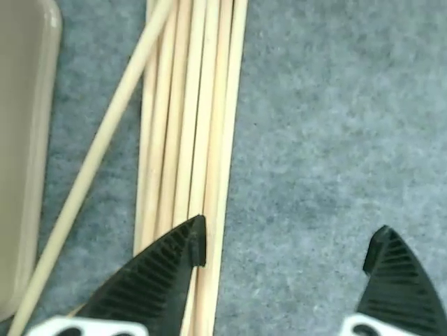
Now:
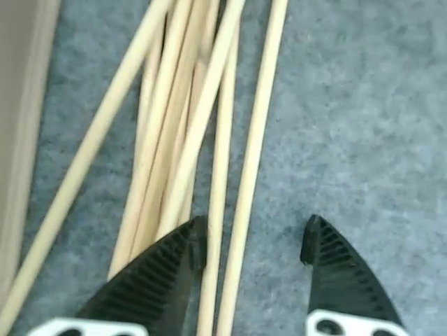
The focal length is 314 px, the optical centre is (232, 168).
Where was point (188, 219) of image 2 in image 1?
[185, 220]
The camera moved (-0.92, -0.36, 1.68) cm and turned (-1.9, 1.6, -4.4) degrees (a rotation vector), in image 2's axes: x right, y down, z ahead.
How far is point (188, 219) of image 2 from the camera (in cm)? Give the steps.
In image 1: (185, 220)
Lens distortion: small
Corrected for the turn = (185, 220) rotated by (1.9, -1.6, 4.4) degrees = (173, 205)
Shift in x = 173 - 188 = -15 px
Pixels from centre = 173 - 232 = -59 px
Depth = (focal length · move right - pixels from centre · move ahead) / shift = (314 · (-0.92) - (-59) · 1.68) / (-15) = (-288.88 - (-99.12)) / (-15) = -189.76 / (-15) = 12.7 cm
